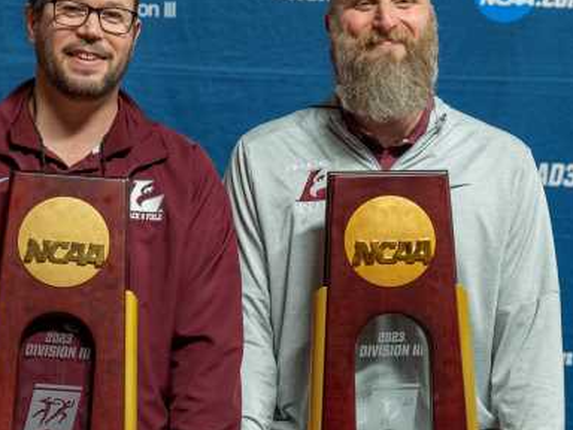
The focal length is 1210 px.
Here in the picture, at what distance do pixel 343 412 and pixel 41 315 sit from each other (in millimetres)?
398

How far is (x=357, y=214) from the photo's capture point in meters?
1.55

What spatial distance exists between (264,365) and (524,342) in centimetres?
35

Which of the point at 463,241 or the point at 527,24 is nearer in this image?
the point at 463,241

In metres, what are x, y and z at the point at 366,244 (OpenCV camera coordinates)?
(0.10, 0.04, 1.54)

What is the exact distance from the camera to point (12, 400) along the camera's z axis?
1.43m

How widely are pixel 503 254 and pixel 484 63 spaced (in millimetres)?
1227

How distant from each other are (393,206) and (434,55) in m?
0.29

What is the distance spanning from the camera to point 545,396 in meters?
1.62

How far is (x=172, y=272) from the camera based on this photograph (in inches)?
59.9

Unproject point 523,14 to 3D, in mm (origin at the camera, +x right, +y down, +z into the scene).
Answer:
(536, -455, 2816)

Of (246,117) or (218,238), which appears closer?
(218,238)

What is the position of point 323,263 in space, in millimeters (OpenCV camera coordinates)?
(48, 64, 1603)

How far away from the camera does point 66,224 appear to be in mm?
1451

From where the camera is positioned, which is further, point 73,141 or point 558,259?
point 558,259

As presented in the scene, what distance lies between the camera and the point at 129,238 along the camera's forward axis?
4.94ft

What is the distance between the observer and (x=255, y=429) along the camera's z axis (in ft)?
5.18

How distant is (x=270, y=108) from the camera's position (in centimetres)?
278

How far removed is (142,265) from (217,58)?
1332 millimetres

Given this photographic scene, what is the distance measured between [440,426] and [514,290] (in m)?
0.23

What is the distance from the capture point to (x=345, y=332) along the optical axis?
154cm
